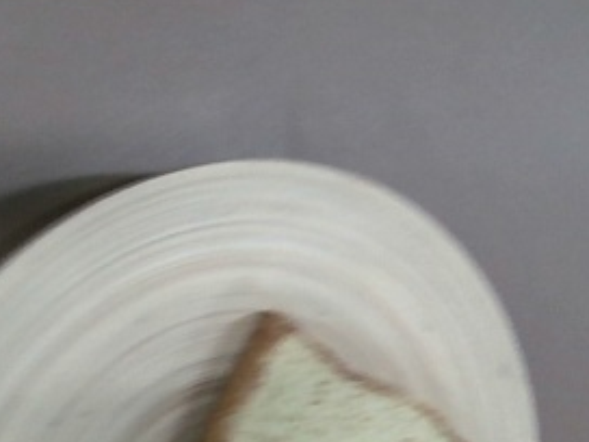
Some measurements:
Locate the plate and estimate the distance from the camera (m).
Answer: column 37, row 393, 0.269 m
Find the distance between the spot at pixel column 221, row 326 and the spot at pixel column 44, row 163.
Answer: Around 0.088 m.
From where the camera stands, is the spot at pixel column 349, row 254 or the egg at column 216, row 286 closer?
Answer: I don't see an egg.
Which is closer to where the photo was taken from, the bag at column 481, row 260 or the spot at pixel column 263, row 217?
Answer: I can't spot any bag.
